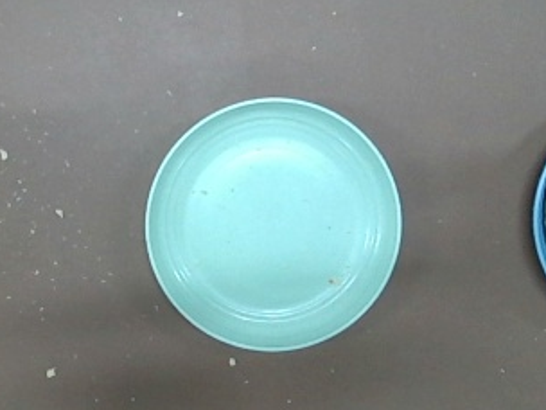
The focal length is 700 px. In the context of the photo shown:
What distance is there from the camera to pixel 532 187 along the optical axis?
0.590 meters

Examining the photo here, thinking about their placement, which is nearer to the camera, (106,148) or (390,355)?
(106,148)

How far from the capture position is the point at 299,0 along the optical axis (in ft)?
1.833

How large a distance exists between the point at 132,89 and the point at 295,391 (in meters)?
0.283

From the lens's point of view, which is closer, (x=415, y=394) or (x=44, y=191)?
(x=44, y=191)

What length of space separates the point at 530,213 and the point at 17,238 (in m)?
0.419

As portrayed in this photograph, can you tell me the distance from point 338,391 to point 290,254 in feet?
0.405

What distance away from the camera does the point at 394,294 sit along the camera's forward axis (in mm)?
587

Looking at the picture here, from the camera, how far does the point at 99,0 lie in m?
0.543

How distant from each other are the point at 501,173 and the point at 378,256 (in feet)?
0.400

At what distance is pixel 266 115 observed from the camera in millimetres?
549

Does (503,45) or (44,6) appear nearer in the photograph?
(44,6)

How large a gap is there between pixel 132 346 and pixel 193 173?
6.02 inches

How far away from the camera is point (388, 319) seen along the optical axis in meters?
0.589

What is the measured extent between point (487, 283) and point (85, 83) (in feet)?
1.199

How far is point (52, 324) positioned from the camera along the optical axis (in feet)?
1.843

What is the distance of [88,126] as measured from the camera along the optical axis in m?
0.551

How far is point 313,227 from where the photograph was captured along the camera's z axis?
568mm

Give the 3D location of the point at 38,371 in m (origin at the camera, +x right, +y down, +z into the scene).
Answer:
(-0.197, 0.140, 0.564)

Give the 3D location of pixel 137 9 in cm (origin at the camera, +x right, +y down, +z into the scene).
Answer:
(-10.9, -15.6, 54.7)

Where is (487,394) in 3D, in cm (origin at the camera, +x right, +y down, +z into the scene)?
(17.5, 15.7, 60.2)
